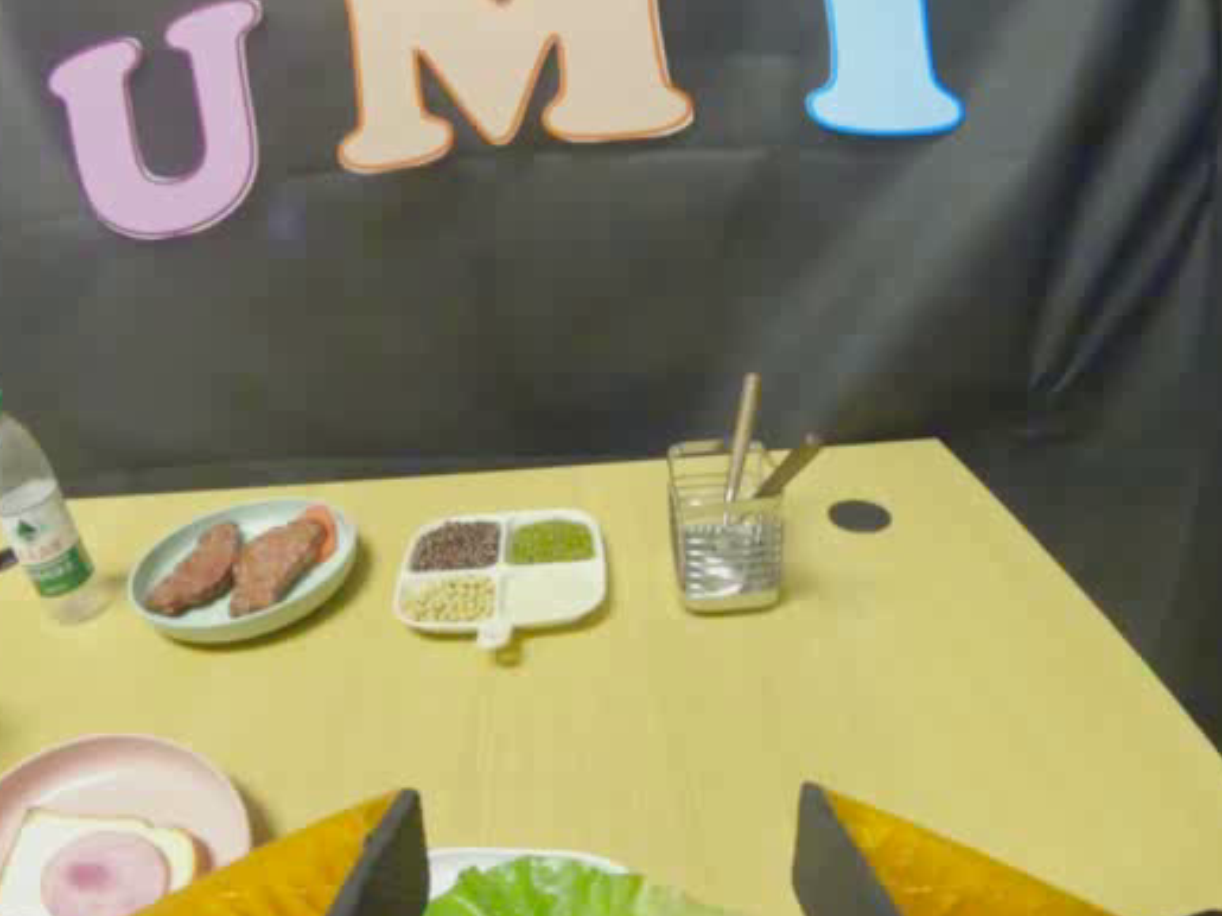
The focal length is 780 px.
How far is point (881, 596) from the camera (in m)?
0.568
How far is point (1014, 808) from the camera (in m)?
0.368
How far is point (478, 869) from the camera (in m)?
0.351
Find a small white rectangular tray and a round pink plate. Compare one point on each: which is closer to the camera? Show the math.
Small white rectangular tray: pixel (551, 594), depth: about 57.0 cm
Round pink plate: pixel (107, 772), depth: about 38.2 cm
Compare the depths: 38.2 < 57.0
Closer to the camera: round pink plate
